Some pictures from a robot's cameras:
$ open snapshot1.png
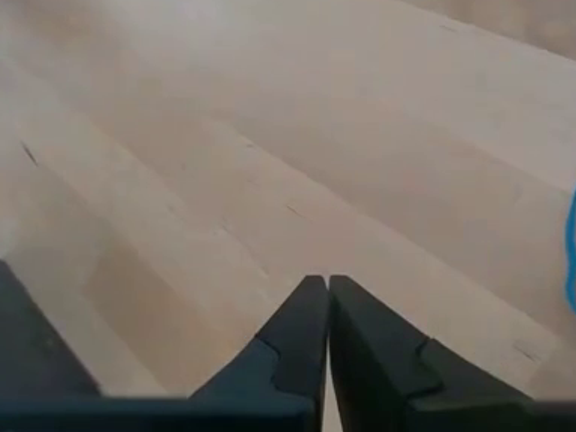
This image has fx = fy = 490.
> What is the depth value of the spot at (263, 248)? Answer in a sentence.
The distance from the camera to the spot at (263, 248) comes out to 9.7 inches.
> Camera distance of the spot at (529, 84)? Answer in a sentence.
By my estimate, the spot at (529, 84) is 7.7 inches from the camera.
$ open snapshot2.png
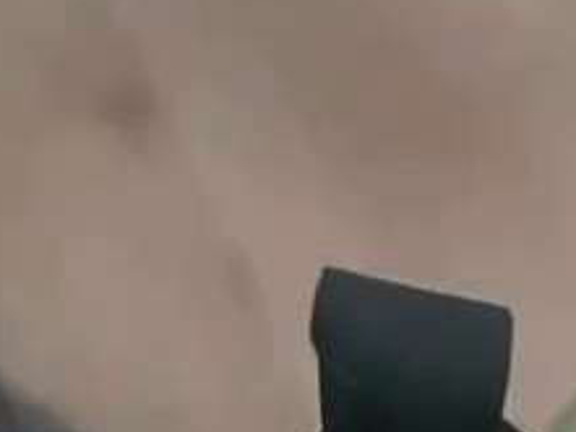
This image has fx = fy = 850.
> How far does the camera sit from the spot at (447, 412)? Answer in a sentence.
The image puts the spot at (447, 412) at a depth of 3.4 inches.
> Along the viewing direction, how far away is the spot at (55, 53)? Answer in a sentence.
The depth of the spot at (55, 53) is 14.6 inches.
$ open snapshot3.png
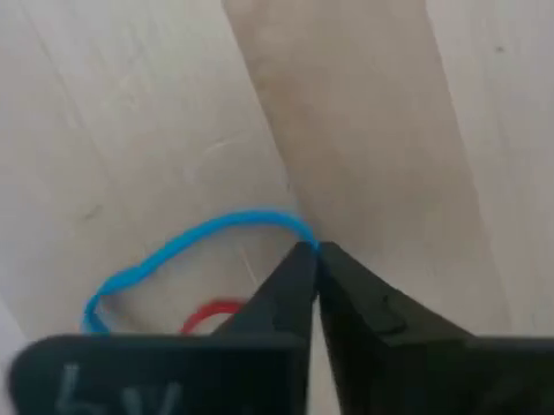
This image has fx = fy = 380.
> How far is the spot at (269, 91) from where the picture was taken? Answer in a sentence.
The spot at (269, 91) appears at a camera distance of 3.6 inches.
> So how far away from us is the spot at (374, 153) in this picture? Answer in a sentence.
The z-distance from the camera to the spot at (374, 153) is 3.8 inches.
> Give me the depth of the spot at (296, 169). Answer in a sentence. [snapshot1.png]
The spot at (296, 169) appears at a camera distance of 9.6 inches.
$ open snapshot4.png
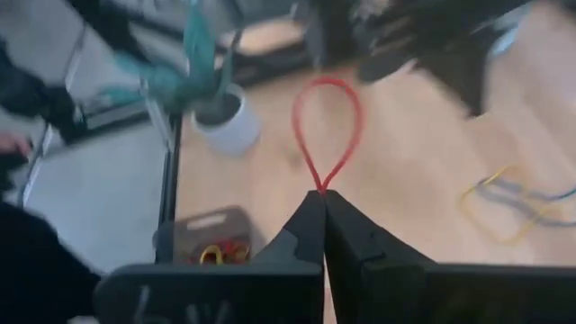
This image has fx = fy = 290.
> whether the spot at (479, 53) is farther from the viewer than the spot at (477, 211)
No.
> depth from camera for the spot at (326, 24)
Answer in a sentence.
The distance from the camera to the spot at (326, 24) is 19.8 inches.
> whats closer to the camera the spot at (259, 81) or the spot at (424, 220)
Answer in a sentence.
Between the spot at (259, 81) and the spot at (424, 220), the one closer to the camera is the spot at (424, 220).
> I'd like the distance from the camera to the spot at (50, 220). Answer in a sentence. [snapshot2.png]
The camera sees the spot at (50, 220) at a depth of 13.6 inches.
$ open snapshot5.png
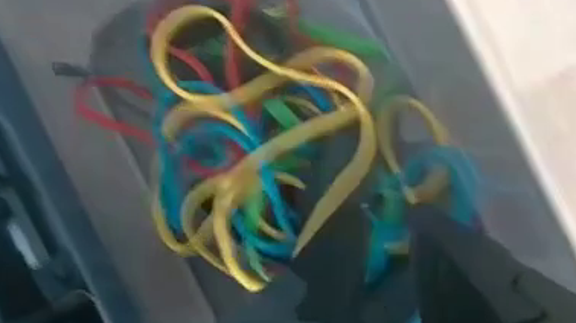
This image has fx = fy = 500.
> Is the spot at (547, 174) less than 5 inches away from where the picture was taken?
No.
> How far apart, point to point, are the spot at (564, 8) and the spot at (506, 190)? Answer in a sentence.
The direct distance between the spot at (564, 8) and the spot at (506, 190) works out to 3.0 inches.
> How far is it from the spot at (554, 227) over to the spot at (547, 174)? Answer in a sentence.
Going straight from the spot at (554, 227) to the spot at (547, 174) covers 0.9 inches.
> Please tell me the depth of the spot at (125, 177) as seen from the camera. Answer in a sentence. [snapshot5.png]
In camera coordinates, the spot at (125, 177) has a depth of 8.8 inches.
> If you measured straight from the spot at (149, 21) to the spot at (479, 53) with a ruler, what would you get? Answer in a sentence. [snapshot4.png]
The Euclidean distance from the spot at (149, 21) to the spot at (479, 53) measures 17.2 inches.
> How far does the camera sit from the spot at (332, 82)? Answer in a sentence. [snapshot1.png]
The scene depth at the spot at (332, 82) is 9.5 inches.
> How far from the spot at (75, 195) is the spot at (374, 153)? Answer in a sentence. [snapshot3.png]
Going straight from the spot at (374, 153) to the spot at (75, 195) covers 3.1 inches.
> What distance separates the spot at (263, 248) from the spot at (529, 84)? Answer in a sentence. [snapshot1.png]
As the crow flies, the spot at (263, 248) to the spot at (529, 84) is 5.4 inches.
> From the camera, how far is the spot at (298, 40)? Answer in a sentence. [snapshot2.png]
The spot at (298, 40) appears at a camera distance of 14.1 inches.
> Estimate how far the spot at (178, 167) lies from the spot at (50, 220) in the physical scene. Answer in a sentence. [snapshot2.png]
Between the spot at (50, 220) and the spot at (178, 167), the distance is 2.2 inches.
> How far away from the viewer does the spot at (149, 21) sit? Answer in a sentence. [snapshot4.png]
Relative to the camera, the spot at (149, 21) sits at a depth of 17.3 inches.
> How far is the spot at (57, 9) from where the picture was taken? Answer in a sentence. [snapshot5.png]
From the lens, the spot at (57, 9) is about 8.6 inches away.
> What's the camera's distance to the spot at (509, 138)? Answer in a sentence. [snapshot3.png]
In camera coordinates, the spot at (509, 138) has a depth of 3.7 inches.
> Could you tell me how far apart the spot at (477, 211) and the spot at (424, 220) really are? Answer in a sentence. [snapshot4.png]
From the spot at (477, 211) to the spot at (424, 220) it is 2.6 inches.
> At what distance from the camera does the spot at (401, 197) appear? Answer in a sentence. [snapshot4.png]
Relative to the camera, the spot at (401, 197) sits at a depth of 15.8 inches.
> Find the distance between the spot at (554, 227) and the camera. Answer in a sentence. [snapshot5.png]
The spot at (554, 227) is at a depth of 7.7 inches.
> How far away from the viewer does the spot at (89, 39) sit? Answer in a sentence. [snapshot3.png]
The spot at (89, 39) has a depth from the camera of 3.5 inches.
